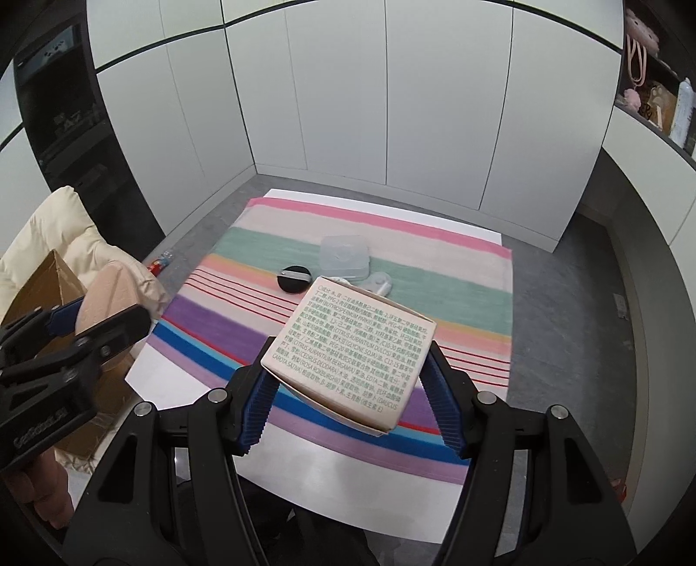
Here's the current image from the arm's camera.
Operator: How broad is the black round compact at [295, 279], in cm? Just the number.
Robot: 5.6
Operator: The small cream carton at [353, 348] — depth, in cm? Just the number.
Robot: 8.9
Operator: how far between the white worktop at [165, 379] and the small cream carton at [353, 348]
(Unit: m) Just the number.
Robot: 0.397
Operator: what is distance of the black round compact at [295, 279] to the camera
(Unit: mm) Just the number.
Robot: 420
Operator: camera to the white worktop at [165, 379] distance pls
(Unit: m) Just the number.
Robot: 0.325
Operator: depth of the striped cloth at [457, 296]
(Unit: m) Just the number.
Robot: 0.397
